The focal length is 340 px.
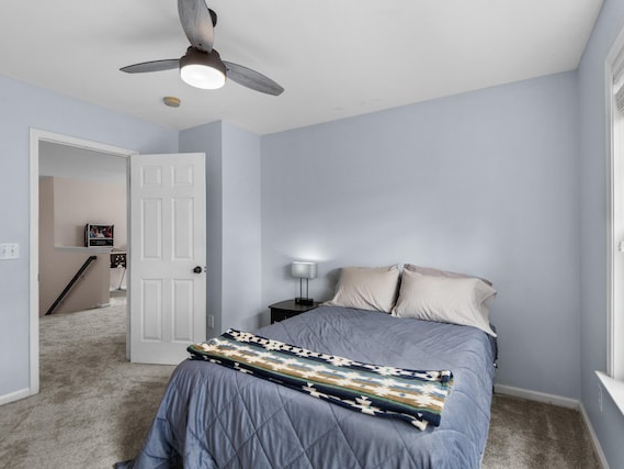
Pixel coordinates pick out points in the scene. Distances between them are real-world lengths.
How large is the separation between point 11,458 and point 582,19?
163 inches

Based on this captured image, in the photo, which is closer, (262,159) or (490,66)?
(490,66)

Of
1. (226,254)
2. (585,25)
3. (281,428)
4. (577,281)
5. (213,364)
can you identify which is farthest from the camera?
(226,254)

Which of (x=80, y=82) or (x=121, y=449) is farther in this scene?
(x=80, y=82)

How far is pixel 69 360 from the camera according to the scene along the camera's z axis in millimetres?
3441

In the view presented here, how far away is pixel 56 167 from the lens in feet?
18.4

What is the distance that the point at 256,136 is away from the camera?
13.3 feet

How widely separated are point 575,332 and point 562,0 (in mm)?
2155

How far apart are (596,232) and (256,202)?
313cm

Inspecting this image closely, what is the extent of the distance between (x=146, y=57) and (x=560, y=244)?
3.30 m

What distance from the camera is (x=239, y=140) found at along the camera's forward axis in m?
3.82

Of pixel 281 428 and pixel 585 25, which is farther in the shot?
pixel 585 25

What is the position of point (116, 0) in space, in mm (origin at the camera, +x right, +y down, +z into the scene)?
(-1037, -1239, 1783)

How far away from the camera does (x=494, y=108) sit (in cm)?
280

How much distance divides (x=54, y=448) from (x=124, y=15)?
2.57 meters

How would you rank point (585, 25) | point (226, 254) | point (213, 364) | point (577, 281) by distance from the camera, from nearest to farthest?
point (213, 364), point (585, 25), point (577, 281), point (226, 254)

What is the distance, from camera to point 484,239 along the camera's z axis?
2814 mm

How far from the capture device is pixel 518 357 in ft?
8.79

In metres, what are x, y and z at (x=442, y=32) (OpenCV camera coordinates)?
(0.80, -1.24, 2.08)

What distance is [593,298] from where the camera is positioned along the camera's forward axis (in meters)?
2.12

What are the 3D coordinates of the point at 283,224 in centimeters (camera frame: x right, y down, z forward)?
(-34, -11, 393)

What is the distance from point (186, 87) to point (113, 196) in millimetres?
5494

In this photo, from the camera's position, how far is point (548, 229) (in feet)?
8.45
